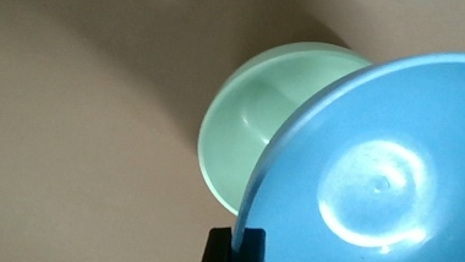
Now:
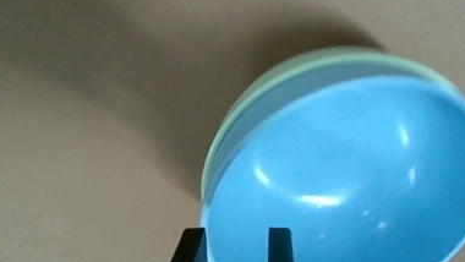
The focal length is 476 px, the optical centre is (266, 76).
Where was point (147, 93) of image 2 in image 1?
[157, 75]
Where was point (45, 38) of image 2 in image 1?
[78, 32]
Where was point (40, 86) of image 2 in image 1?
[74, 70]
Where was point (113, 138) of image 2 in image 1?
[130, 111]
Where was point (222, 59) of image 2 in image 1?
[215, 47]
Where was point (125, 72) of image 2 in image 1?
[139, 59]
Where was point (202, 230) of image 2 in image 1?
on the gripper
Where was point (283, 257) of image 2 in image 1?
on the gripper
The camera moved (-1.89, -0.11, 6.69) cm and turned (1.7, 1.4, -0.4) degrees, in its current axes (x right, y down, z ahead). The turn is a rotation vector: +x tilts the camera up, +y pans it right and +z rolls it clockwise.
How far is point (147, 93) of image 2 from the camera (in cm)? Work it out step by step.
Same point in image 1: (157, 75)
Lens distortion: small
With the camera's turn undone = (157, 75) rotated by (-1.7, -1.4, 0.4) degrees = (145, 88)
Shift in y = 88 - 93 = -5 px, too small to triangulate
Estimated depth: about 25.4 cm
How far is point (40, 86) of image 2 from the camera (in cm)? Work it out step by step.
Same point in image 1: (74, 70)
Lens distortion: small
With the camera's turn undone = (74, 70) rotated by (-1.7, -1.4, 0.4) degrees = (60, 83)
Shift in x = 60 - 40 = 20 px
Pixels from centre = 60 - 266 = -206 px
Depth = (focal length * move right - pixels from centre * move ahead) / shift = (476 * (-1.89) - (-206) * 6.69) / 20 = (-899.64 - (-1378.14)) / 20 = 478.5 / 20 = 23.9 cm
